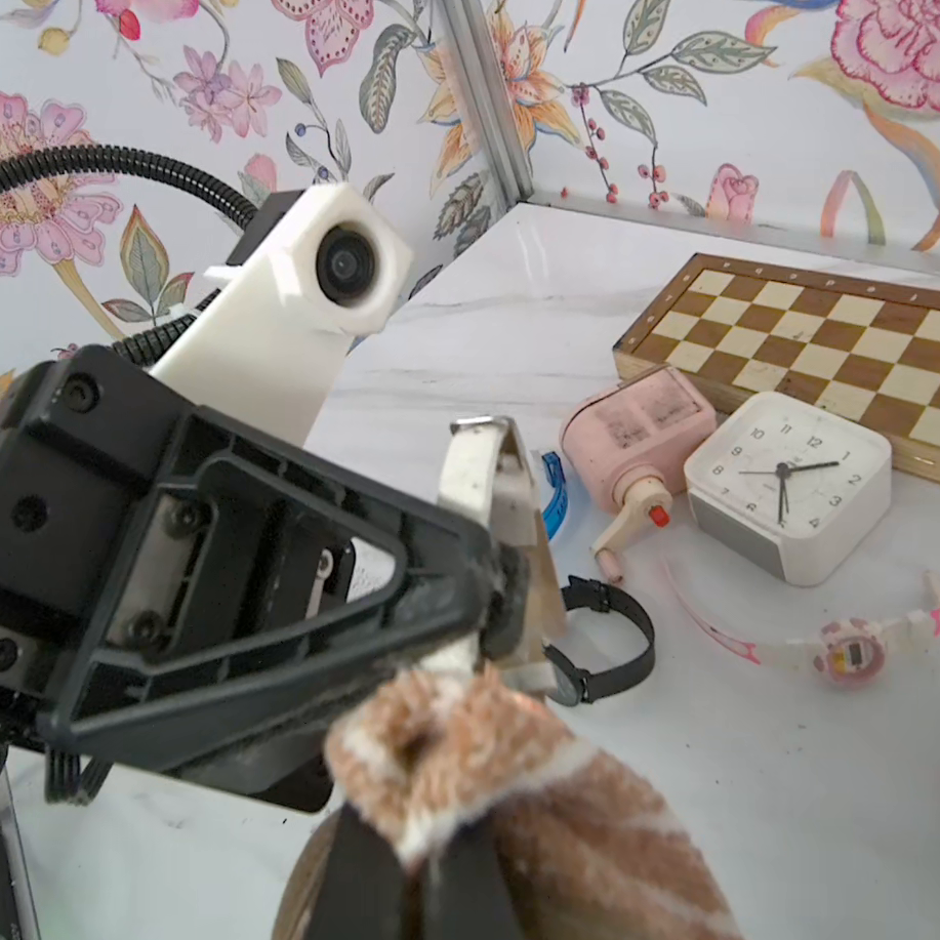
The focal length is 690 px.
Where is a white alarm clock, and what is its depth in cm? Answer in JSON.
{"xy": [791, 474], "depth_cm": 39.3}
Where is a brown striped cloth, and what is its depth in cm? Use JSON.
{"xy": [450, 751], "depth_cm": 7.9}
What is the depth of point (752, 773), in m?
0.330
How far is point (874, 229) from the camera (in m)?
0.566
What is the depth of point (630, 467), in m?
0.430
